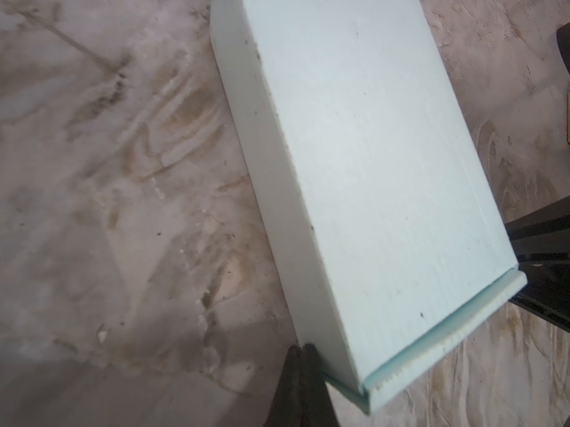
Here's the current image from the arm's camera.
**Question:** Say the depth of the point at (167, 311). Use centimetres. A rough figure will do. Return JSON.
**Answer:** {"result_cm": 9}

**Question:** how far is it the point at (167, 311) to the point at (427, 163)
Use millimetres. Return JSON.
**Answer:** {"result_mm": 120}

